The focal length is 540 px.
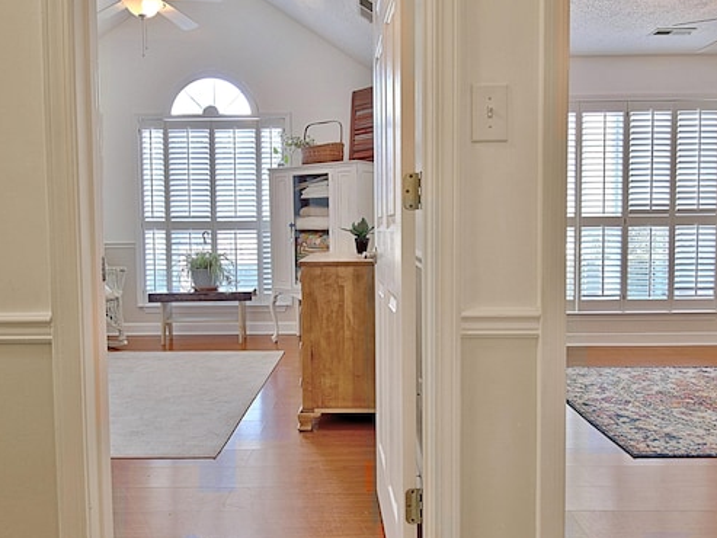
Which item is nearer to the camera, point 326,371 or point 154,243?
point 326,371

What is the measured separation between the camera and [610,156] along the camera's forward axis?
4.90 meters

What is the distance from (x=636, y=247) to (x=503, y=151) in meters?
4.36

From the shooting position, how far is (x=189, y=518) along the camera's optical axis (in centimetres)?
212

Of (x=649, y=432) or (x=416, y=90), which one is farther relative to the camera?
(x=649, y=432)

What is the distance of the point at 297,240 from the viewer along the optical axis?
5.16 m

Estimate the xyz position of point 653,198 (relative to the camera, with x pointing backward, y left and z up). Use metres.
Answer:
(-4.91, -2.75, 0.66)

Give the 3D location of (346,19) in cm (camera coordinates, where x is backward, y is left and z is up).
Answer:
(-454, 10, 212)

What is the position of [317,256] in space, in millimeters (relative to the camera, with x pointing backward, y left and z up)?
(-3223, 239, 76)

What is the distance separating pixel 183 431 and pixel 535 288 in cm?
240

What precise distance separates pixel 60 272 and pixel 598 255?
186 inches

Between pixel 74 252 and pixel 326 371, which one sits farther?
pixel 326 371

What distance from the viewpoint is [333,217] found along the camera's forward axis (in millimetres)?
4852

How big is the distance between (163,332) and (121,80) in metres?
2.62

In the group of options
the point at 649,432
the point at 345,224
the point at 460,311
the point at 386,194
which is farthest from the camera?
the point at 345,224

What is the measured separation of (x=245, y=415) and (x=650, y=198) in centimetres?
407

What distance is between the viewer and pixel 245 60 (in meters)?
5.58

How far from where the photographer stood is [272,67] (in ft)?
18.3

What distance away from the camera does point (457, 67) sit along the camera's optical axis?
3.97 ft

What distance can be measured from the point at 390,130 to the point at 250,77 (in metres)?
4.34

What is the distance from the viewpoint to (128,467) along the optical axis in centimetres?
259

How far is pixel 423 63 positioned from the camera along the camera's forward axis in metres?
1.25

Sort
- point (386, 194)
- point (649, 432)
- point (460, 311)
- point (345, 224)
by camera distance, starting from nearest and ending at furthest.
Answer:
1. point (460, 311)
2. point (386, 194)
3. point (649, 432)
4. point (345, 224)
